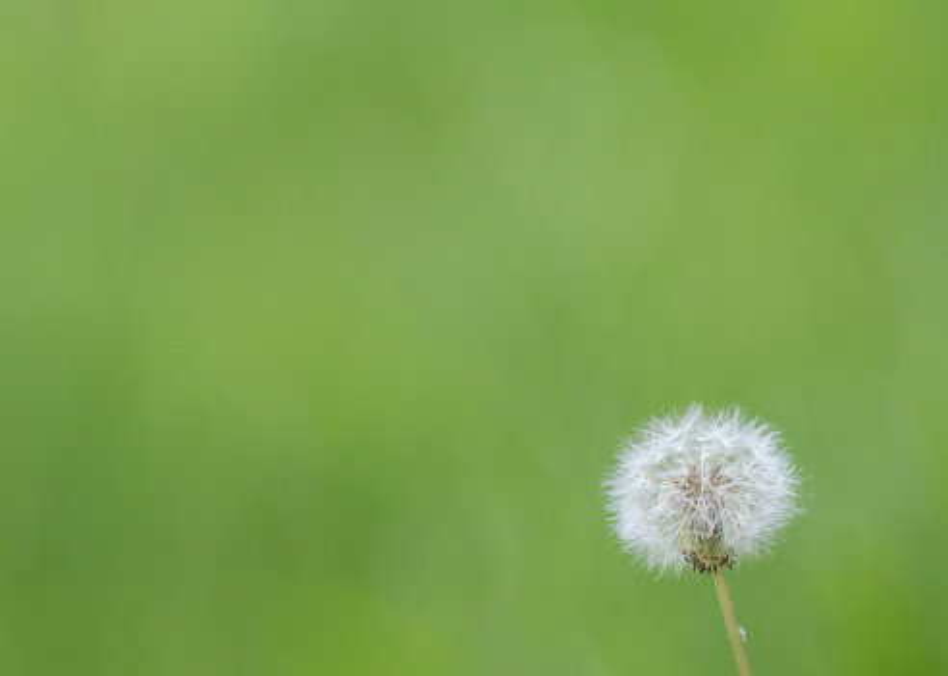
Are the camera and the seed head sphere separated by more than 20cm?
Options: Yes | No
-> Yes
I want to know how far the spot at x=721, y=542 is from the spot at x=727, y=440.
Options: 9cm | 5cm
-> 5cm
Between the spot at x=673, y=465 and the spot at x=756, y=449, how far is it?
Options: 2cm | 5cm | 3cm | 9cm
-> 2cm
Give me the range from the camera to the spot at x=727, y=440.
Options: 16cm | 10cm | 25cm | 38cm
-> 38cm
How far away from the viewer does the spot at x=721, y=542 sit?
Options: 70cm | 306cm | 34cm | 147cm
-> 34cm
Is the spot at x=673, y=465 out past 94cm from the camera?
Options: Yes | No
-> No
